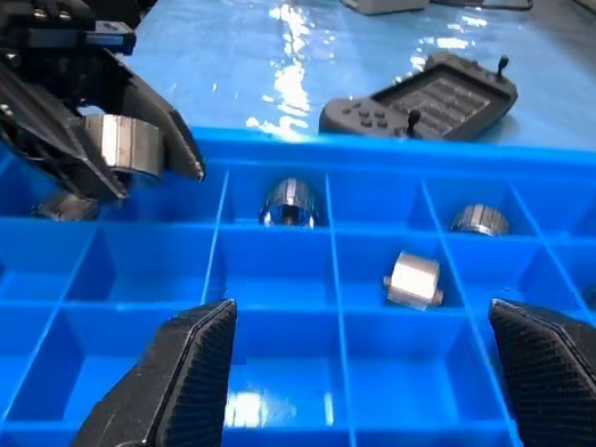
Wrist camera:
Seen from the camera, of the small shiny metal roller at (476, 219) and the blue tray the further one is the small shiny metal roller.
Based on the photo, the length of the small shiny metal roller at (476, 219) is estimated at 0.024 metres.
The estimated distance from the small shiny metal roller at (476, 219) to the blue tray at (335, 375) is 0.104 metres.
